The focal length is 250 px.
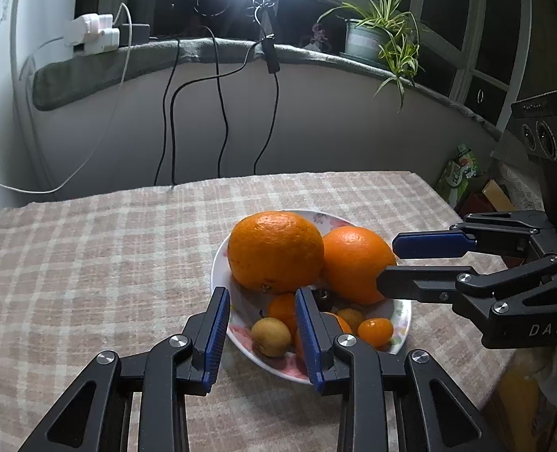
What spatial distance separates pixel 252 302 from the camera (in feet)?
0.637

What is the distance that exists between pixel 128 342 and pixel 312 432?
6.27 inches

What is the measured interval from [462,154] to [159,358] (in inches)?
37.63

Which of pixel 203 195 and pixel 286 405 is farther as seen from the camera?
pixel 203 195

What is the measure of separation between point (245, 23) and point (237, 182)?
1.070 feet

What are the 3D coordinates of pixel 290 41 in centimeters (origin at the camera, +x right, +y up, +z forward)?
(7.0, 85.0, 91.3)

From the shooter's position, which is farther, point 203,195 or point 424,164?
point 424,164

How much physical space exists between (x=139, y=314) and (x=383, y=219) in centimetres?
32.7

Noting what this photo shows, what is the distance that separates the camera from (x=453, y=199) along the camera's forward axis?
722 mm

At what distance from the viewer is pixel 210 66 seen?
13.34 inches

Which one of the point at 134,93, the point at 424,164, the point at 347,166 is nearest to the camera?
the point at 134,93

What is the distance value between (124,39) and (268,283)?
432mm

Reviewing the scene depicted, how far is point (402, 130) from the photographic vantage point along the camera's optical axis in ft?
1.865

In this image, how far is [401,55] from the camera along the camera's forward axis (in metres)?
0.336

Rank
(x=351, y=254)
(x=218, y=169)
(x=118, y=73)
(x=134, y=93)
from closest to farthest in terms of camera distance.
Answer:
1. (x=351, y=254)
2. (x=118, y=73)
3. (x=134, y=93)
4. (x=218, y=169)

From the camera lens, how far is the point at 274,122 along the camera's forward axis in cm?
45.7

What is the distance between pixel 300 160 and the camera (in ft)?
1.763

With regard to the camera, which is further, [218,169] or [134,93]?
[218,169]

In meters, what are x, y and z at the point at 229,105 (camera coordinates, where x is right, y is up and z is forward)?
(-0.086, 0.219, 0.405)

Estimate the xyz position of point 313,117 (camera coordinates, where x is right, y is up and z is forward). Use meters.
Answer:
(0.073, 0.222, 0.474)

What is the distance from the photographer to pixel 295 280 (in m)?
0.175

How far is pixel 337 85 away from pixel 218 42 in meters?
0.248

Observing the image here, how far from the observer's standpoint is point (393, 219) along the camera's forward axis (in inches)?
13.62
